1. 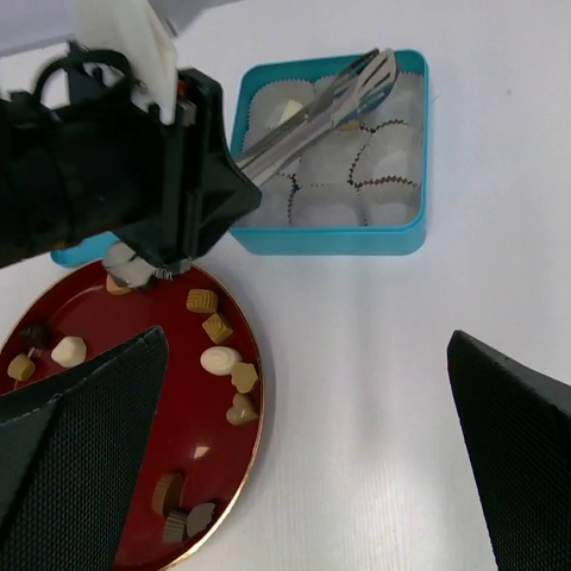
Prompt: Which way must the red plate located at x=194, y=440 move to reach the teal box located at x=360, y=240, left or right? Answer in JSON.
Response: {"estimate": "right"}

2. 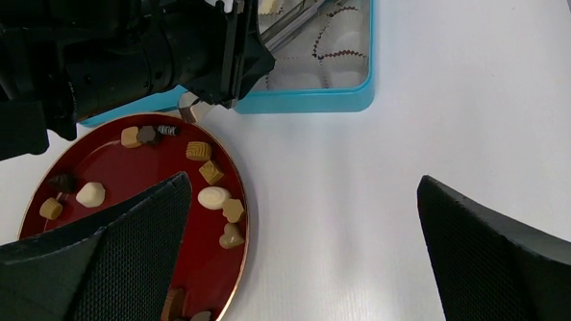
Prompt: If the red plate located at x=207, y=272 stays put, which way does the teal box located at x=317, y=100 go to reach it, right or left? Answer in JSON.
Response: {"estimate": "left"}

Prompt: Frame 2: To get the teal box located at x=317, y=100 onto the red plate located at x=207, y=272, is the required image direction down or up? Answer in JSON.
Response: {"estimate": "down"}

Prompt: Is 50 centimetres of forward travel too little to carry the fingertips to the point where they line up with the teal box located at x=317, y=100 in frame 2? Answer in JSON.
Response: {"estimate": false}

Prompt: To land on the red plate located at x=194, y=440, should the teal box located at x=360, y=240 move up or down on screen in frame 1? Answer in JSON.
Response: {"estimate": "down"}

